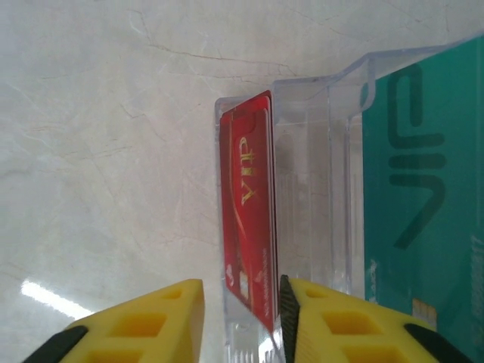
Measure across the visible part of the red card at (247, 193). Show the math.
True size: about 9.0 cm
Endpoints: (244, 101), (251, 310)
Size in pixels = sqrt((251 - 244)^2 + (310 - 101)^2) = 209 px
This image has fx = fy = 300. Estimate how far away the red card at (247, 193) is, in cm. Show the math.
Depth = focal length * true size / size in pixels = 300 * 9.0 / 209 = 12.9 cm
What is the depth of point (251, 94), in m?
0.157
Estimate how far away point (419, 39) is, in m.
0.150
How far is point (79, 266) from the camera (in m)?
0.170
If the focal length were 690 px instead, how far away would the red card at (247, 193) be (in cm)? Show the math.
Depth = focal length * true size / size in pixels = 690 * 9.0 / 209 = 29.7 cm
